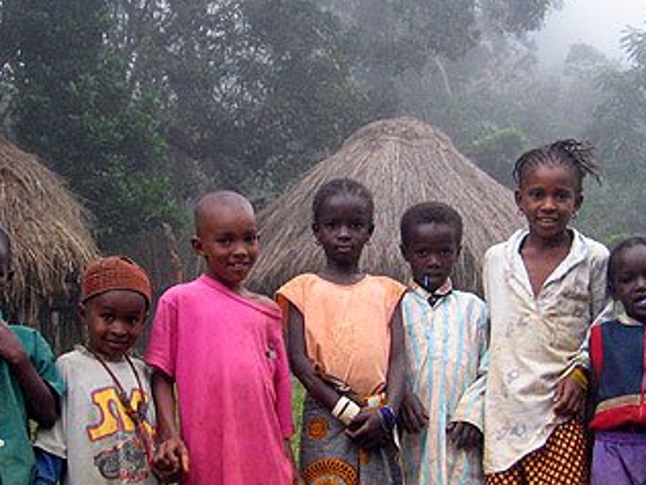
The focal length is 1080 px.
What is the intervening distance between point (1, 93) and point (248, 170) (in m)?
3.73

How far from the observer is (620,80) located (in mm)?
19398

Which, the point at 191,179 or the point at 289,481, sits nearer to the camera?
the point at 289,481

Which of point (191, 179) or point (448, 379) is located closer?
point (448, 379)

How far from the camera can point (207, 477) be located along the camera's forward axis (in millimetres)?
2935

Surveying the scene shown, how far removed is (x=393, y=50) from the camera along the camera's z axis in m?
17.6

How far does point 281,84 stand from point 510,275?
12.6 meters

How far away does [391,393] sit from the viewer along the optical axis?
3.19 m

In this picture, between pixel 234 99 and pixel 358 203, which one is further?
pixel 234 99

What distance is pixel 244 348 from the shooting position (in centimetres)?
303

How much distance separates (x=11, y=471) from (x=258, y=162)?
13.2 metres

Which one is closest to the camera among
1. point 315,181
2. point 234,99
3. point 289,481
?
point 289,481

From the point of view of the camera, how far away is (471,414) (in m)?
3.29

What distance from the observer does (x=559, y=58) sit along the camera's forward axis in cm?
3772

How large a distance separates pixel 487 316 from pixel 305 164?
12.4 meters

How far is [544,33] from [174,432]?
129ft

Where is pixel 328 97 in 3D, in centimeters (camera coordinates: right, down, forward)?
(7, -207, 1560)

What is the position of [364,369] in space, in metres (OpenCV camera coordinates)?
(0.12, 0.38, 3.20)

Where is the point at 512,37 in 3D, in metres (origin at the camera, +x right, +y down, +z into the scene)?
(5.31, -5.74, 30.89)

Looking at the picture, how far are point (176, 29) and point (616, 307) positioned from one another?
13715 millimetres

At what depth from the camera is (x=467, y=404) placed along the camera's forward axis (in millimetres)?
3307

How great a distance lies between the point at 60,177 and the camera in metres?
12.8

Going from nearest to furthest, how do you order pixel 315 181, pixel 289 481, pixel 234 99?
pixel 289 481 < pixel 315 181 < pixel 234 99
